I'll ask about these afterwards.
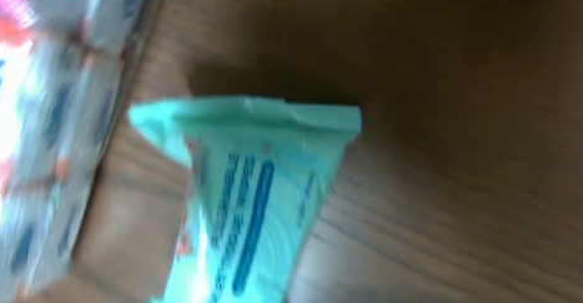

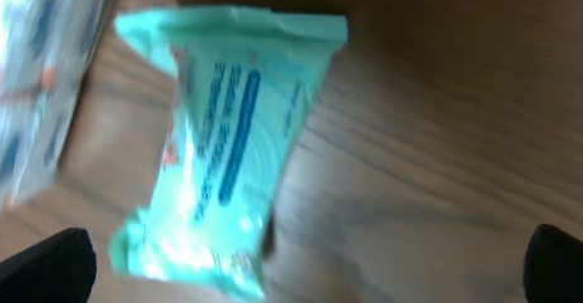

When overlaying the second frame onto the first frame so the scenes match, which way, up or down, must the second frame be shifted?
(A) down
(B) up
(A)
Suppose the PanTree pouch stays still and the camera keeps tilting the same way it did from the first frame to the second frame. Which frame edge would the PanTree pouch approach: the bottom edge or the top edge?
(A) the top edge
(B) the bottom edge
(A)
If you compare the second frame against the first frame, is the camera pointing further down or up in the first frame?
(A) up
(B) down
(A)
